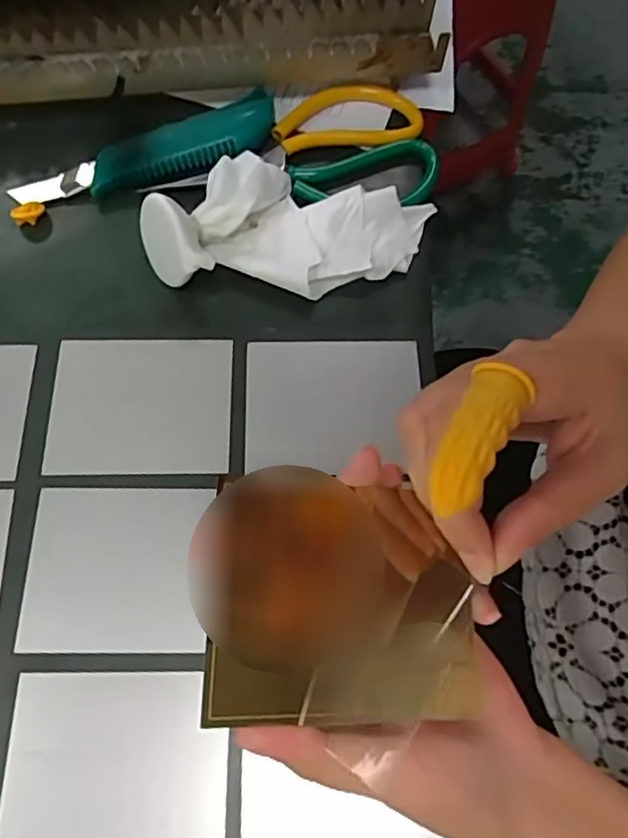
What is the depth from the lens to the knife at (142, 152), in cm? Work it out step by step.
Edge pixels: (17, 203), (274, 106)
True span parallel to the image plane ≈ 18.0 cm
Span in the image = √((274 - 17)² + (203 - 106)²) = 275 px
Focal length ≈ 630 px
Depth = focal length × true span / span in the image = 630 × 18.0 / 275 = 41.2 cm
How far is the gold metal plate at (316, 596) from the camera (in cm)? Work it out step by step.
Edge pixels: (189, 589), (473, 589)
True span parallel to the image plane ≈ 10.4 cm
Span in the image = 473 - 189 = 284 px
Depth = focal length × true span / span in the image = 630 × 10.4 / 284 = 23.1 cm
